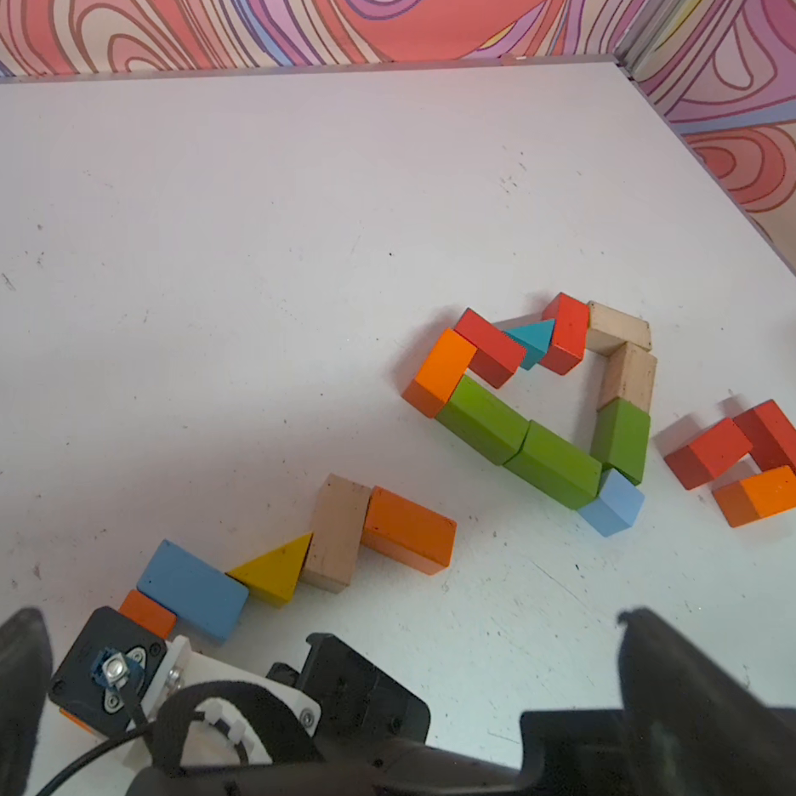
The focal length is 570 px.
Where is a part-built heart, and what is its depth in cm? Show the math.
Position in the image: (553, 464)
Opposite edges: (458, 320), (648, 443)
Apparent span = √((648 - 458)² + (443 - 320)²) = 226 px
Real span ≈ 17.2 cm
Distance from the camera = focal length · real span / apparent span = 570 · 17.2 / 226 = 43.4 cm
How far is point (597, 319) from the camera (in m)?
0.508
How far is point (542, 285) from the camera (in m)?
0.557
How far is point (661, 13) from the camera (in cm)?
82.9
